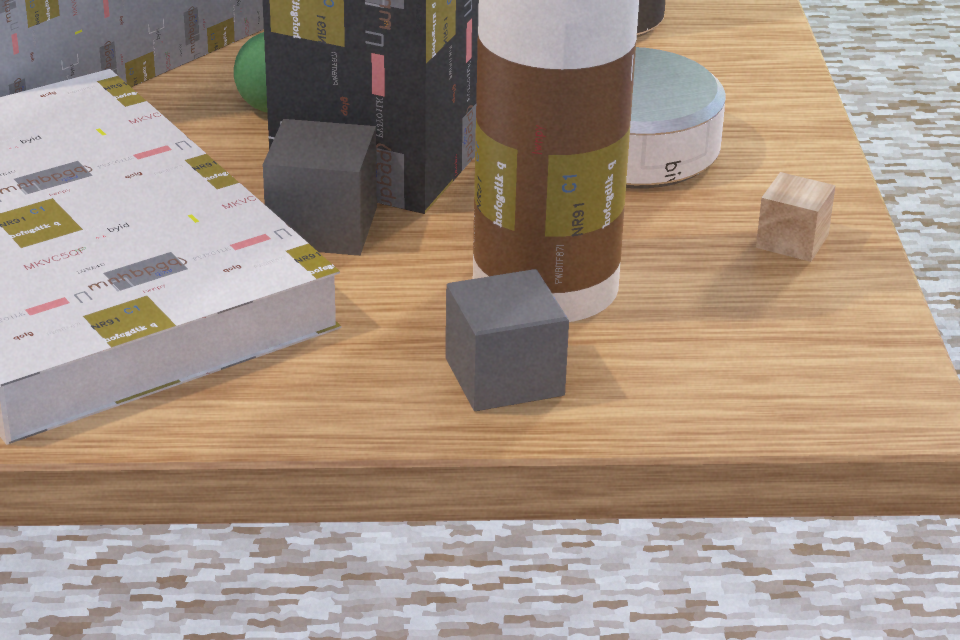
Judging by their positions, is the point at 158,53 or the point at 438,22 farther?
the point at 158,53

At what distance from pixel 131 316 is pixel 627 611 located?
133.6cm

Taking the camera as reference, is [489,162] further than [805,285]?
No

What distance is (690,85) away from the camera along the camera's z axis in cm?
92.2

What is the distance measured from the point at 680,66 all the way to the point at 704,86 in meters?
0.023

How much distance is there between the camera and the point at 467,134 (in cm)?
91.4

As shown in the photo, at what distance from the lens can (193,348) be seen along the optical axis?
0.773 m

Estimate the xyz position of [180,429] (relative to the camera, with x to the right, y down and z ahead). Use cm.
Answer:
(-11.4, 4.2, 75.0)

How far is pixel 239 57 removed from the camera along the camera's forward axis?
0.947 m

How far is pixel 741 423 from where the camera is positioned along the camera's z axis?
29.96 inches

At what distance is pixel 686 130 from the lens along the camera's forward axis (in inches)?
35.26

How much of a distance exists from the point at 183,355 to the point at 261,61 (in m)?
0.217

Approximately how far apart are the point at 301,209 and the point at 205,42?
200 millimetres

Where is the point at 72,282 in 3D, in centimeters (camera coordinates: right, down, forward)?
(-16.2, -1.5, 78.4)

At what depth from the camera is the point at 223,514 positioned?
74.6cm

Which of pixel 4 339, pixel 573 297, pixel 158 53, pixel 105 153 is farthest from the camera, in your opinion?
pixel 158 53

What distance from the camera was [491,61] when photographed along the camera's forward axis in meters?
0.764
